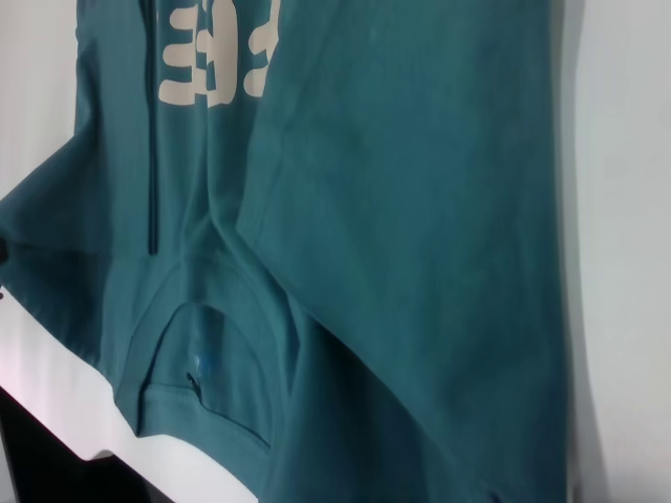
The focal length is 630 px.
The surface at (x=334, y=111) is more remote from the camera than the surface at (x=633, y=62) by 3 inches.
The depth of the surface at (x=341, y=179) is 10 inches.
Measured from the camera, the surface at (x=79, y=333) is 19 inches away.
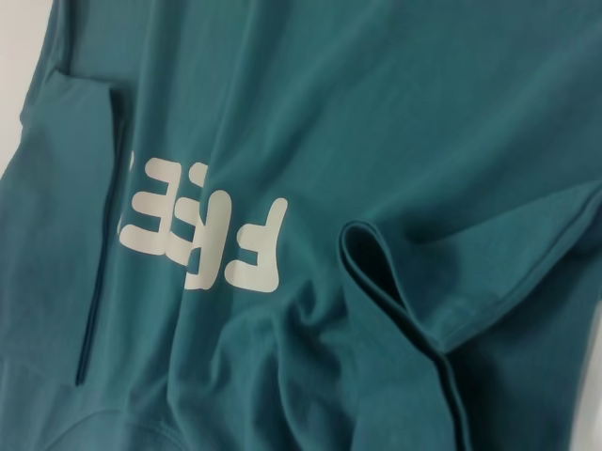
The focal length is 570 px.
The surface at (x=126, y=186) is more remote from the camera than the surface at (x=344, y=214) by 4 inches.
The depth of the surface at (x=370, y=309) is 9 inches.
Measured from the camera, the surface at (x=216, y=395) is 11 inches away.
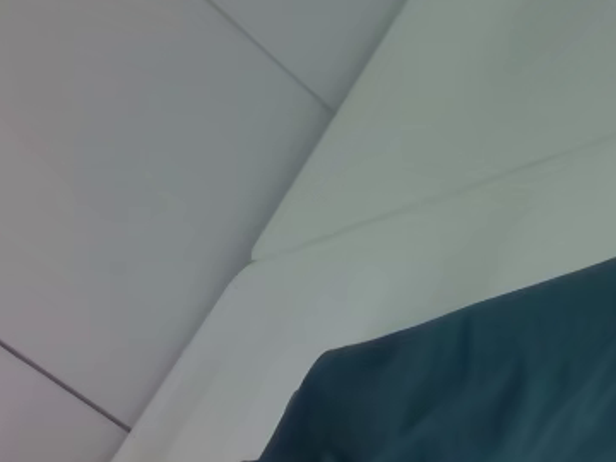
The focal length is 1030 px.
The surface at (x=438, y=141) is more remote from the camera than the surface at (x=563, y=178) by 8 inches.
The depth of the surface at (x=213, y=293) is 40 inches.
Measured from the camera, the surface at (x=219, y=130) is 41 inches away.
